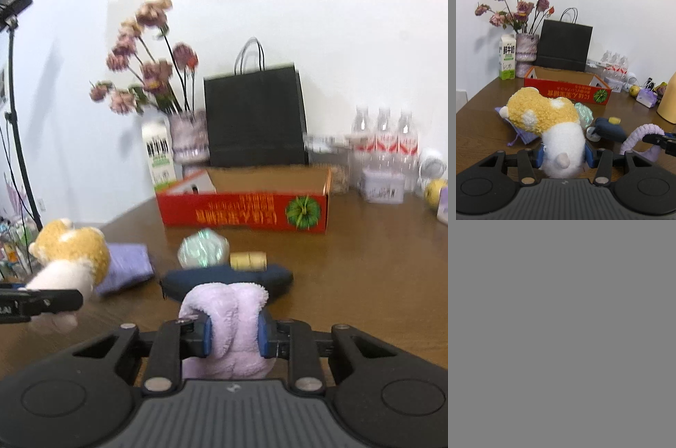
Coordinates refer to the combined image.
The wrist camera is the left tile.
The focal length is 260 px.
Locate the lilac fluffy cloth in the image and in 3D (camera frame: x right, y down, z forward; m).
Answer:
(230,310), at (0.003, 0.039, 0.112)

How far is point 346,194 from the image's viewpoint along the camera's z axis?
1.901ft

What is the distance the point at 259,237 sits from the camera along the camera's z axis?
0.422 m

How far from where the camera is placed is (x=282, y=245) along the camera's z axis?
38.8 cm

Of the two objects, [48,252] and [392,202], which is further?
[392,202]

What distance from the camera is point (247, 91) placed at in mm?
583

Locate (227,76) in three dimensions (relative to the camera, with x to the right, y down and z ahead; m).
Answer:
(0.006, -0.387, 0.590)

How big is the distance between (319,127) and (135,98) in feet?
1.715

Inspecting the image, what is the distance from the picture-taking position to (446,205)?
366mm

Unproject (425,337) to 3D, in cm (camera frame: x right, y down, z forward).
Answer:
(19.7, 10.5, 17.3)

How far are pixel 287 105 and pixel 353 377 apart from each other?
23.83 inches

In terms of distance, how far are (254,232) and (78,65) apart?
1.134 m

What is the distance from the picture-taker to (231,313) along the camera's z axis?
0.367ft

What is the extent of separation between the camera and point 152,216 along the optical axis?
61.2 centimetres

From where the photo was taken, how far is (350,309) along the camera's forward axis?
23.7cm

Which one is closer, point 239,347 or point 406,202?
point 239,347

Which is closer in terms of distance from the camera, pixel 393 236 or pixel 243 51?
pixel 393 236

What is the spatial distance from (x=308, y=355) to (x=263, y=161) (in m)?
0.606
